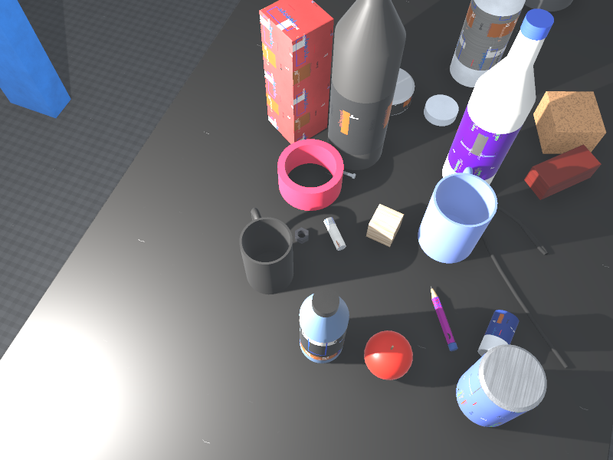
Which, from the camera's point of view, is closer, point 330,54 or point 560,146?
point 330,54

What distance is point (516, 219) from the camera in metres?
0.816

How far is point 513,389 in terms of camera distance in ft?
1.955

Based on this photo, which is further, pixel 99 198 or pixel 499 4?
pixel 99 198

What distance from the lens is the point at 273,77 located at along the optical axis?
31.29 inches

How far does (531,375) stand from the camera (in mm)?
603

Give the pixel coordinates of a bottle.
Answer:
[499,103]

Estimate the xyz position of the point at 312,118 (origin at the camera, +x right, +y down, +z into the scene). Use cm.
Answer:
(0.9, -17.2, 85.1)

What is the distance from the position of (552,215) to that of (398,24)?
384mm

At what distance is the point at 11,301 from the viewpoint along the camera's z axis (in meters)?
1.469

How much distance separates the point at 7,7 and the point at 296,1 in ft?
3.552

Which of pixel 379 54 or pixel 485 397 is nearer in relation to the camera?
pixel 485 397

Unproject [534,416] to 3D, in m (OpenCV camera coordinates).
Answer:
(0.285, 0.233, 0.689)

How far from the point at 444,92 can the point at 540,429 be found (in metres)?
0.549

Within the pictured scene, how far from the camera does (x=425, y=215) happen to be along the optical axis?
75.8 centimetres

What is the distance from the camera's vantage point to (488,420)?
648 millimetres

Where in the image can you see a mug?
(461,208)

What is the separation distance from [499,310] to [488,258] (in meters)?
0.091

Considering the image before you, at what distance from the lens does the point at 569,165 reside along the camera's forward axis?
822 millimetres
